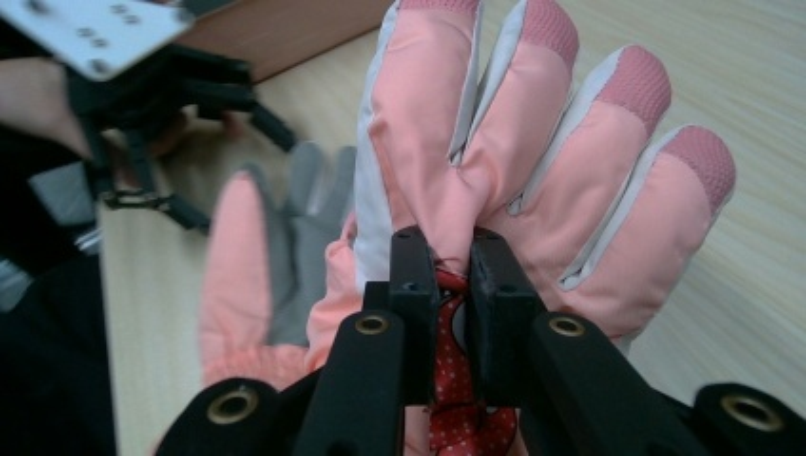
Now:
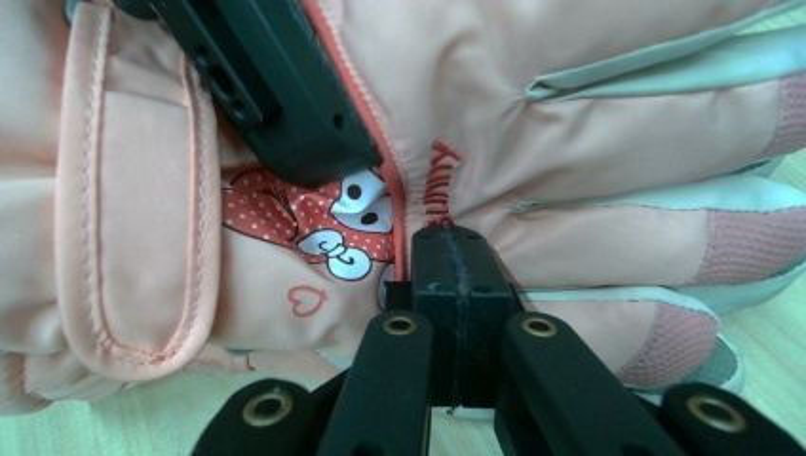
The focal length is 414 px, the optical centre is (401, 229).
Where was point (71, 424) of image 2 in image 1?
[174, 381]
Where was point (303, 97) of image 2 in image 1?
moved
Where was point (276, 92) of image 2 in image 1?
moved
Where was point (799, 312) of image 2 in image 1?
hidden
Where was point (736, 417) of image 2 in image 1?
on the gripper
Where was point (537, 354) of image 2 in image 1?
on the gripper
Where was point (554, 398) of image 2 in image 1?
on the gripper
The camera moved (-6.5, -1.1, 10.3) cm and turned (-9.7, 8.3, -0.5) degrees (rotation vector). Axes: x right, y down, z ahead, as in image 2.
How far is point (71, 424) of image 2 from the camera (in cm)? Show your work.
Match in image 1: (174, 381)
Lens distortion: small
With the camera's turn undone = (174, 381) rotated by (9.7, -8.3, 0.5) degrees = (101, 313)
Disparity in y = 313 - 424 = -111 px
Pixels from centre = 313 - 229 = 84 px
Depth = (focal length · move down - pixels from centre · move ahead) / disparity = (414 · (-1.1) - 84 · 10.3) / (-111) = (-455.4 - 865.2) / (-111) = -1320.6 / (-111) = 11.9 cm
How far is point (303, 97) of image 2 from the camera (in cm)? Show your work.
Match in image 1: it moved, so can't triangulate
Estimated depth ≈ 6.8 cm
